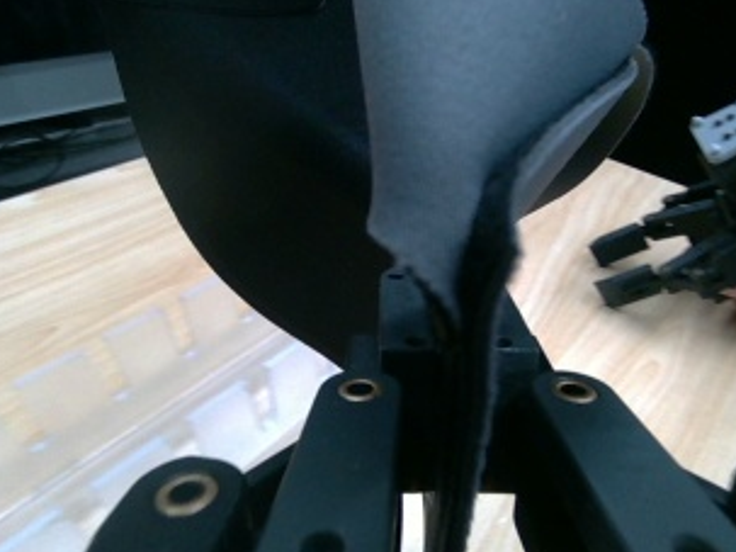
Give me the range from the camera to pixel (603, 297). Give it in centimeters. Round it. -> 37 cm.
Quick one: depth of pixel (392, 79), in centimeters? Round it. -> 7 cm.
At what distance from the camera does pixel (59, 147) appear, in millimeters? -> 1874 mm.
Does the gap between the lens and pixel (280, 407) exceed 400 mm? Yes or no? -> No.
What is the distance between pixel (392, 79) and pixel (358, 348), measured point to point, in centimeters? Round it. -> 4 cm.
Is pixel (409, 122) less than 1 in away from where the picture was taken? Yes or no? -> No.
